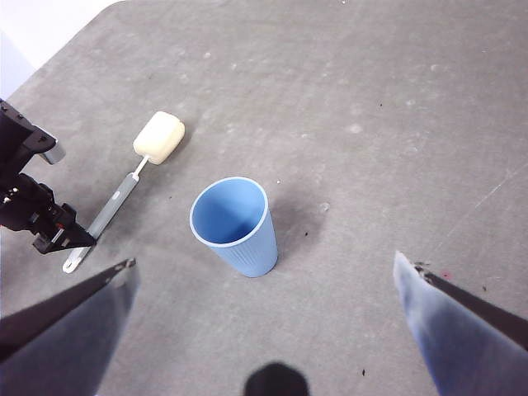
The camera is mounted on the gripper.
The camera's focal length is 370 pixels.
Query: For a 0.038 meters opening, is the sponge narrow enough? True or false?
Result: False.
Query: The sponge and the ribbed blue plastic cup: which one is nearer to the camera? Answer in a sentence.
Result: The nearer one is the ribbed blue plastic cup.
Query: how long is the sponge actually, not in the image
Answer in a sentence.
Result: It's about 0.077 meters long.
